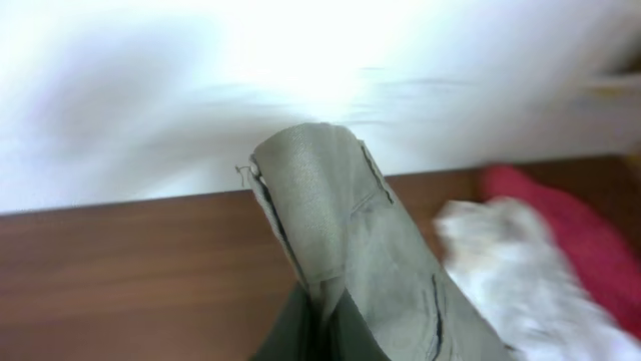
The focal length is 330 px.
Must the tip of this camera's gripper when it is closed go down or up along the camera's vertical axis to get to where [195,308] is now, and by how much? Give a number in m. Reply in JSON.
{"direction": "down", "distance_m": 0.125}

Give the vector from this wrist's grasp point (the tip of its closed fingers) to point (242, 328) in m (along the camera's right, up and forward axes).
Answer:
(-0.090, -0.145, 0.296)

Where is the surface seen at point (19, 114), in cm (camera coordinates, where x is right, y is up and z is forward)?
(-29.2, 6.3, 31.5)

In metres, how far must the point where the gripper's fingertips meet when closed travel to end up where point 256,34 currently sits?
0.23

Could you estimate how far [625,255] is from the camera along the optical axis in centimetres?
40.2

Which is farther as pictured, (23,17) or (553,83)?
(553,83)

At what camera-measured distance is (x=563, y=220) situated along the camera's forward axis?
425mm

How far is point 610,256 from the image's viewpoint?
1.314 ft

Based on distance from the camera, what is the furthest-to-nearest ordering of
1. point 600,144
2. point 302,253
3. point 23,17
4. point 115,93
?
point 600,144, point 115,93, point 23,17, point 302,253

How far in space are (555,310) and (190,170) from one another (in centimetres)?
47.0

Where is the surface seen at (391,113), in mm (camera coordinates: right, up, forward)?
(82, 74, 365)

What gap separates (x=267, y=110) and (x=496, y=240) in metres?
0.32

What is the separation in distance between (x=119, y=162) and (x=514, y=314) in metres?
0.51

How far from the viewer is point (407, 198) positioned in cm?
47.3

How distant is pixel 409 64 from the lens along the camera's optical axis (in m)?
0.30

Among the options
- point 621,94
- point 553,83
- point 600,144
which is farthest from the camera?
point 600,144

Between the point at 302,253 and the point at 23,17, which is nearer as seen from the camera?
the point at 302,253

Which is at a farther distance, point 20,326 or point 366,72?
point 20,326

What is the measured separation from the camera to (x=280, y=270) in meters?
0.42

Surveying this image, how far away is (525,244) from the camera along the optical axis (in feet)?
1.29

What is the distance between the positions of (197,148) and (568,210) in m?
0.49

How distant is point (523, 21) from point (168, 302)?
1.577ft

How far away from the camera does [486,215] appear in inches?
16.98

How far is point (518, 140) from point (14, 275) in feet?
2.29

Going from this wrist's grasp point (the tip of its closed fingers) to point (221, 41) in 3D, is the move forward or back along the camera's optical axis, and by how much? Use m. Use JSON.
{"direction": "forward", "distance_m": 0.170}

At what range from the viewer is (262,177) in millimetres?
105

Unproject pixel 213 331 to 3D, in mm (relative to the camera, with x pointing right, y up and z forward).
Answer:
(-125, -183, 389)
